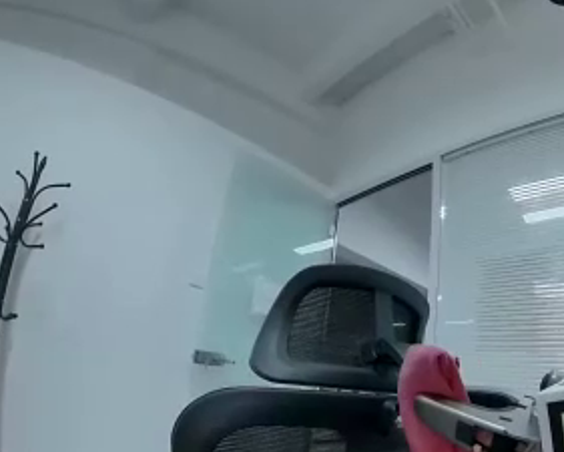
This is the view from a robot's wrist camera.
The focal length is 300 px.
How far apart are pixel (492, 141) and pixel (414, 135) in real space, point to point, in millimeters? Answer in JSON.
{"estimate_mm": 600}

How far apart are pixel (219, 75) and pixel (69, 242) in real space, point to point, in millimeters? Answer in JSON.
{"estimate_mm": 1609}

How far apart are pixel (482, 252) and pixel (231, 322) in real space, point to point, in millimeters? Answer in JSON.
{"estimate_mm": 1439}

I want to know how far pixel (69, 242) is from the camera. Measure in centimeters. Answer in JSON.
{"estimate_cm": 147.1}

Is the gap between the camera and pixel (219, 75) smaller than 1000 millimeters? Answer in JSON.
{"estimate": false}

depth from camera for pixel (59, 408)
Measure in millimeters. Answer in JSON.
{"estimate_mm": 1169}

